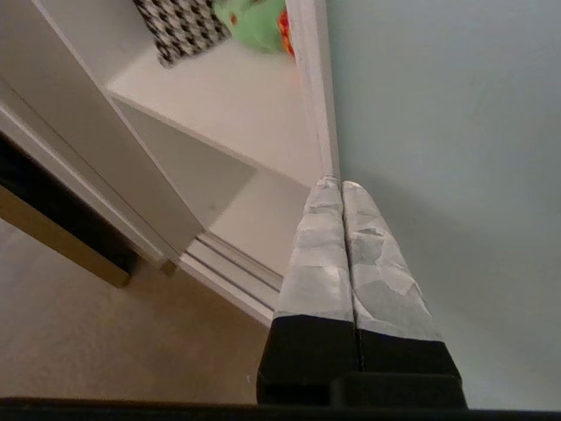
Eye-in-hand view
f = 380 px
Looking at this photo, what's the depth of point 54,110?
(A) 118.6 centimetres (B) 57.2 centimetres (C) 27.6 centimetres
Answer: B
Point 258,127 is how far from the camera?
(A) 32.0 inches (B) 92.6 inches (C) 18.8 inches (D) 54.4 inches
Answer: C
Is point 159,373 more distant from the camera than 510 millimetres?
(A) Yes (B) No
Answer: A
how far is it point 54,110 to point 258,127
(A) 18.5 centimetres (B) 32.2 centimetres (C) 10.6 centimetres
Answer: B
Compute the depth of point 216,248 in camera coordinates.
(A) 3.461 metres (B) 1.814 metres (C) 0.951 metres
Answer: C
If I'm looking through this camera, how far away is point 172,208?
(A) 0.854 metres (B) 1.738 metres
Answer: A
